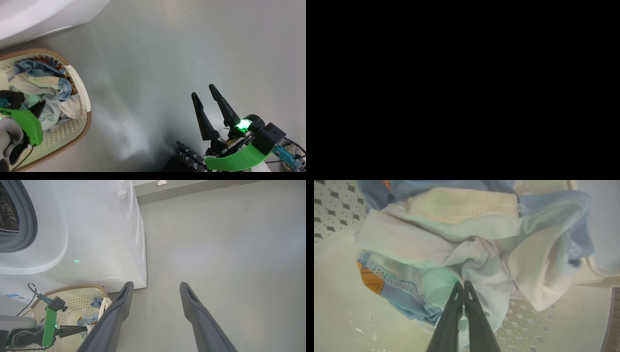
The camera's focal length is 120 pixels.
- the point at (346, 253) ↔ the point at (360, 296) distance (cm): 5
- the point at (360, 296) depth (from camera) (cm): 12
- the point at (346, 253) distance from viewpoint (cm): 11
- true distance the point at (370, 314) to the point at (373, 323) (cm): 1
- depth reading for the point at (360, 305) (cm): 12
